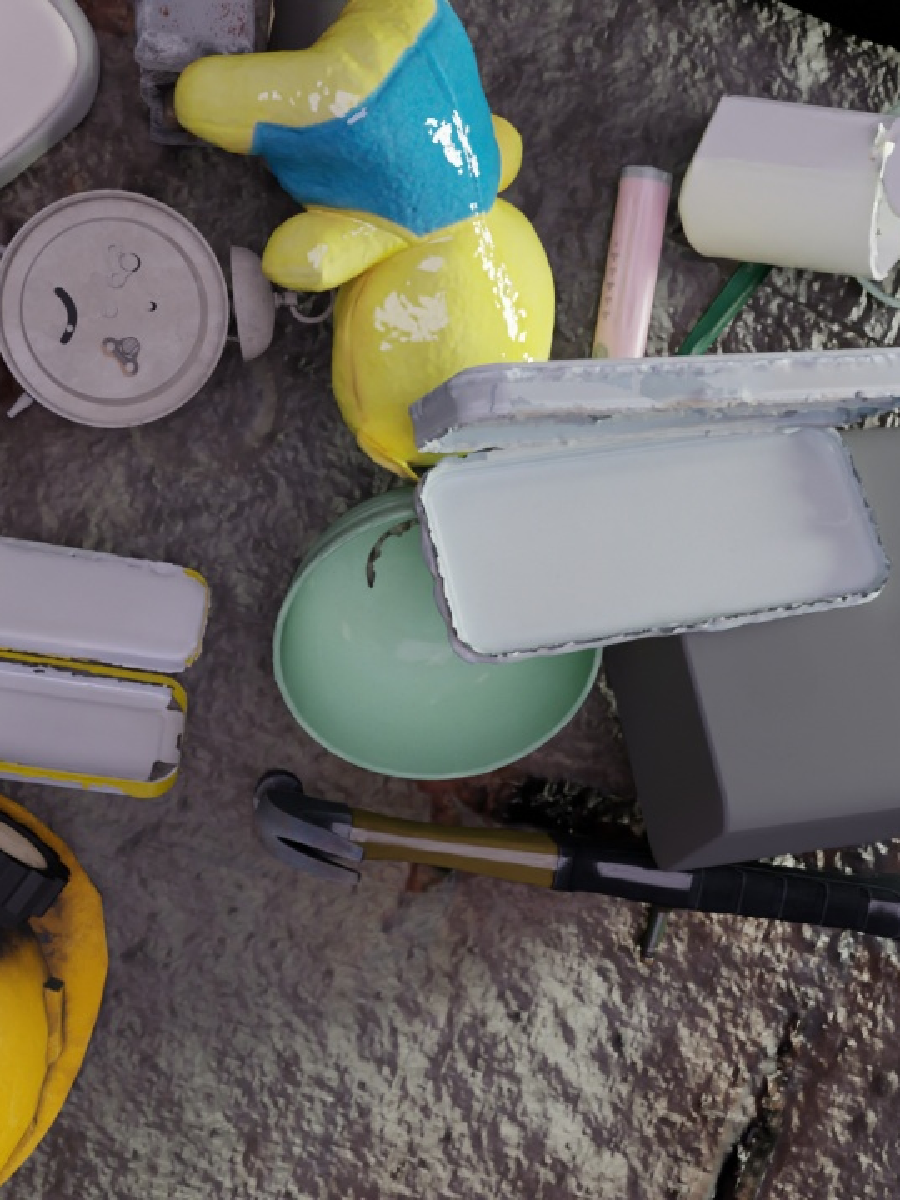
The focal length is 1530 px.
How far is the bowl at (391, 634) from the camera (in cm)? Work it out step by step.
Edges: (310, 548), (541, 748)
Real span ≈ 14.3 cm
Span in the image = √((541 − 310)² + (748 − 548)²) = 306 px
Depth = focal length × real span / span in the image = 1530 × 14.3 / 306 = 71.5 cm
